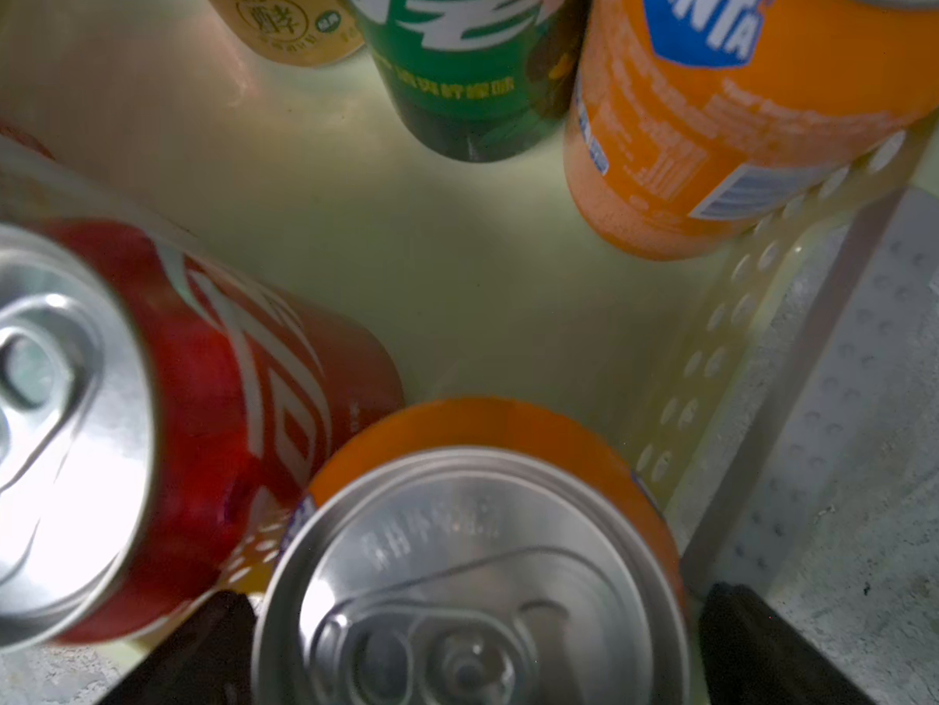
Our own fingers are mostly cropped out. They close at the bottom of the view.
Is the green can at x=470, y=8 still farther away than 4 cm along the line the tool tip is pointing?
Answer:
Yes.
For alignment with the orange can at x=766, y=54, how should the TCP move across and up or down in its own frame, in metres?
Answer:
right 0.045, up 0.096
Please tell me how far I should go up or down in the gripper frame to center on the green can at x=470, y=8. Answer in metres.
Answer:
up 0.107
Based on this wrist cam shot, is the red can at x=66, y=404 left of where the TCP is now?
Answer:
Yes.
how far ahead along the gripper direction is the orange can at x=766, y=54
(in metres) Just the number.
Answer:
0.031
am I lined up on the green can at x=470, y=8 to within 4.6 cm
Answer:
No.
